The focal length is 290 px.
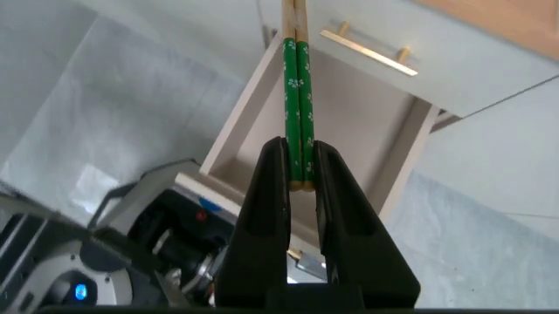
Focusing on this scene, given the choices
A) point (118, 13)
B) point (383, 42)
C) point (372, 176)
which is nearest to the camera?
point (383, 42)

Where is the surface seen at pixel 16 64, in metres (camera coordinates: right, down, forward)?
(-0.885, -0.310, 0.964)

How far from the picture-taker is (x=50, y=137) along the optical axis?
111.6 cm

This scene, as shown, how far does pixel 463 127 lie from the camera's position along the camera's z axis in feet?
1.823

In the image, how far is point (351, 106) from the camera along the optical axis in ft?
2.182

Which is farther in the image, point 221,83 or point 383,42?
point 221,83

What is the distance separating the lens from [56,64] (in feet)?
3.551

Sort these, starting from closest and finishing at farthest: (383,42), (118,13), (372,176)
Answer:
(383,42), (372,176), (118,13)

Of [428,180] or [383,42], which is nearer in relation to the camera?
[383,42]

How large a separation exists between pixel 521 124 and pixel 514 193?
0.420 m

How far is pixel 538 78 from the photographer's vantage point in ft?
1.157

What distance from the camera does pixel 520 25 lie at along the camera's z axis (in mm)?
286

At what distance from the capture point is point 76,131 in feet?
3.641

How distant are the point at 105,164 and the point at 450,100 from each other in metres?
1.139

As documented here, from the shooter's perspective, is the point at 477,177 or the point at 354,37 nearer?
the point at 354,37

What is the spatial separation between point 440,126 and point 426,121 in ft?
0.277

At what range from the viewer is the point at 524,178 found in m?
0.643

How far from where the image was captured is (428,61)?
1.366 feet

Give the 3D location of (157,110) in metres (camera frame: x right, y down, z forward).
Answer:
(-0.456, -0.175, 1.085)

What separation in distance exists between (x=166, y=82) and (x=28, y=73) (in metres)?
0.467

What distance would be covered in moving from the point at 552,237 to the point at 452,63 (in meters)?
0.983

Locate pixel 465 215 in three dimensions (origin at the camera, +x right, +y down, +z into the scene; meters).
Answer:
(0.654, 0.205, 0.989)

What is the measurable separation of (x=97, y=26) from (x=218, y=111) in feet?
2.017
